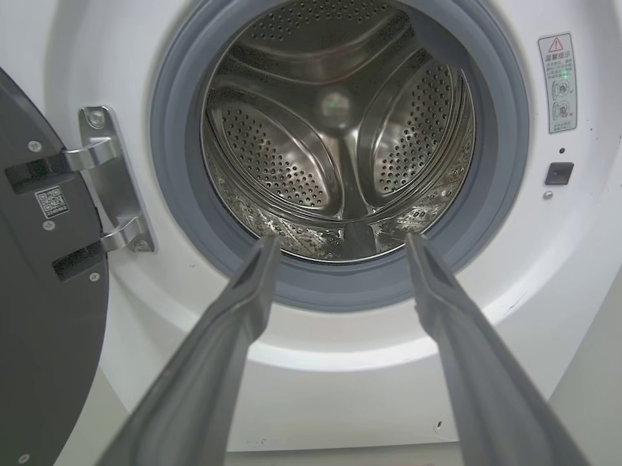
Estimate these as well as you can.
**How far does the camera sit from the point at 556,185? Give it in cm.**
About 27.9 cm

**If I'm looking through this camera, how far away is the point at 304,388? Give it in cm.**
About 42.3 cm

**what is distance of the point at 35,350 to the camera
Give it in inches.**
About 10.4 in

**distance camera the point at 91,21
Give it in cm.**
About 24.3 cm

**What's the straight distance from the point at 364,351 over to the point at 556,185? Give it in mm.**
About 288 mm

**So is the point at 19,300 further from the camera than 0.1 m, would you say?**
Yes

